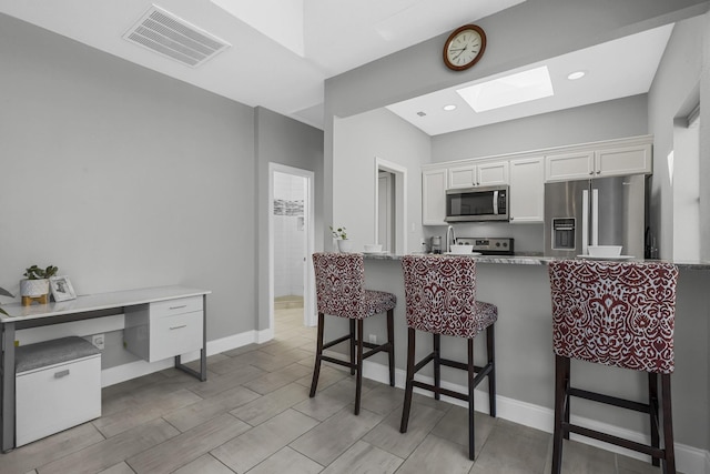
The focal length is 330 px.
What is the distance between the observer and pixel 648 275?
137cm

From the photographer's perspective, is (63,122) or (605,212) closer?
(63,122)

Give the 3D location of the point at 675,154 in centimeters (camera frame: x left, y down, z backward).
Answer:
(-250, -64, -261)

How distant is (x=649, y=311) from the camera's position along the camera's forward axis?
1.39m

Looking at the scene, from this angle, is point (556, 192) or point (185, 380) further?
point (556, 192)

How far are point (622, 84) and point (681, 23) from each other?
4.42ft

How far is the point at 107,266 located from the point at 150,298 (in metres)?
0.57

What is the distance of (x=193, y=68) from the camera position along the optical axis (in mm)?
2924

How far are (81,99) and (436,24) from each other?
2714 mm

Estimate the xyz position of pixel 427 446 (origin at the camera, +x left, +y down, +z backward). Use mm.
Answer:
(-416, 1201, -1917)

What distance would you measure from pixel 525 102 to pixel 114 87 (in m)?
4.28

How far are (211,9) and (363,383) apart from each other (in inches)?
114

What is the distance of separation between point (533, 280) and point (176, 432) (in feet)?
7.93

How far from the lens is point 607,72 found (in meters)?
3.30

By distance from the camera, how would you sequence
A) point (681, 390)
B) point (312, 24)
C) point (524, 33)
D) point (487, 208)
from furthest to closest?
1. point (487, 208)
2. point (312, 24)
3. point (524, 33)
4. point (681, 390)

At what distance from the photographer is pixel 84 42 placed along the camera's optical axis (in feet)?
8.35

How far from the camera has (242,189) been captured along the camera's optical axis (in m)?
3.73

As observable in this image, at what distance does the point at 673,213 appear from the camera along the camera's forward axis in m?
2.60

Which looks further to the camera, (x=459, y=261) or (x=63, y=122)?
(x=63, y=122)

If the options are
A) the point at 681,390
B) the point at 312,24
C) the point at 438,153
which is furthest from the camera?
the point at 438,153

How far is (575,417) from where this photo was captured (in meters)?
1.96

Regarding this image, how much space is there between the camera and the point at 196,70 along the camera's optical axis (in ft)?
9.74

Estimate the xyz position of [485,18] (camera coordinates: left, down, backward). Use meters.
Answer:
(-0.89, -1.49, -2.28)
